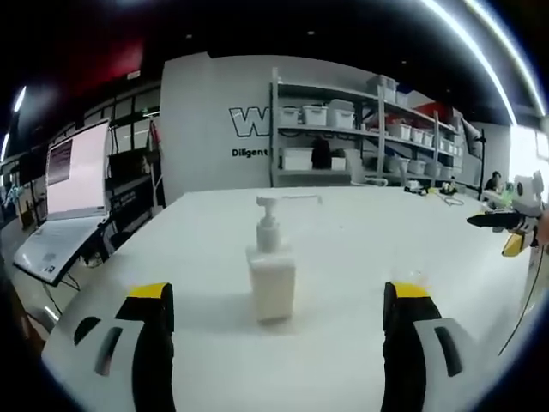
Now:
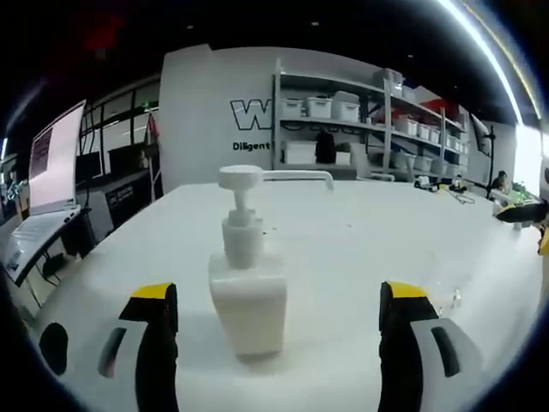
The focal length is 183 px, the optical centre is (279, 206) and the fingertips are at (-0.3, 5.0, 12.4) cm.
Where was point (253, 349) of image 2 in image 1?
[272, 314]
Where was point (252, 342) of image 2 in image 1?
[272, 307]
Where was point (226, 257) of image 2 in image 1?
[258, 246]
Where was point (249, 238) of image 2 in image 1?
[272, 234]
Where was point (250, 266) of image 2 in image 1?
[273, 251]
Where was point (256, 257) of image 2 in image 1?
[276, 246]
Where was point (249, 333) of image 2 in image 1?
[270, 298]
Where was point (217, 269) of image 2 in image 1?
[253, 253]
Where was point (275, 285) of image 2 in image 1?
[289, 262]
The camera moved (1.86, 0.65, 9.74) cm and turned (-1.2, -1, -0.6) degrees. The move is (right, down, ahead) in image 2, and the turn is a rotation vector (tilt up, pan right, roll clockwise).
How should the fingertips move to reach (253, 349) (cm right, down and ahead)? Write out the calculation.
Same point in image 1: (272, 314)
Lens distortion: too large to triangulate
Estimated depth ≈ 15.0 cm
Right of the camera ≈ -2.8 cm
Down from the camera ≈ 15.4 cm
Offset = (right, down, depth) - fingertips = (-2.8, 15.4, 15.0) - (-0.3, 5.0, 12.4) = (-2.5, 10.4, 2.6) cm
Would closing now pinch that exact spot? no
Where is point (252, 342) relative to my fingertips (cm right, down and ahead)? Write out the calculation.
Same point in image 1: (272, 307)
Lens distortion: too large to triangulate
Estimated depth ≈ 14.4 cm
Right of the camera ≈ -2.6 cm
Down from the camera ≈ 13.5 cm
Offset = (right, down, depth) - fingertips = (-2.6, 13.5, 14.4) - (-0.3, 5.0, 12.4) = (-2.3, 8.5, 2.0) cm
Would closing now pinch that exact spot? no
